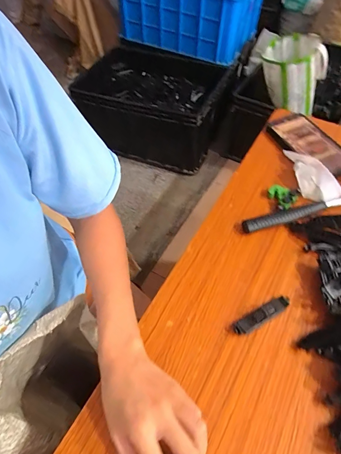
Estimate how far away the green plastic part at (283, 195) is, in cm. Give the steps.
Edge pixels: (266, 194), (299, 194)
Physical size ≈ 5.0 cm
Size in pixels = 299 - 266 = 33 px
Focal length ≈ 300 px
Depth = focal length * physical size / size in pixels = 300 * 5.0 / 33 = 45.5 cm
